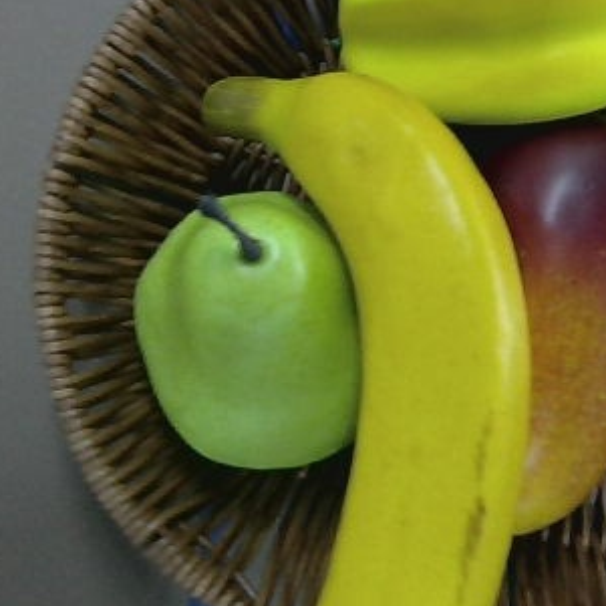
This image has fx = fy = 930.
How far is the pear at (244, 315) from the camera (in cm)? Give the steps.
Physical size ≈ 6.4 cm
Endpoints: (234, 195), (259, 470)
Size in pixels = √((259 - 234)² + (470 - 195)²) = 276 px
Depth = focal length × physical size / size in pixels = 930 × 6.4 / 276 = 21.6 cm
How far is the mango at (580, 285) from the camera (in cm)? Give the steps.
Physical size ≈ 8.5 cm
Endpoints: (570, 132), (595, 488)
Size in pixels = √((595 - 570)² + (488 - 132)²) = 357 px
Depth = focal length × physical size / size in pixels = 930 × 8.5 / 357 = 22.1 cm
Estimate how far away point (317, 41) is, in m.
0.272
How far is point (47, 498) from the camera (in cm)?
27.0
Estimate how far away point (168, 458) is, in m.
0.237
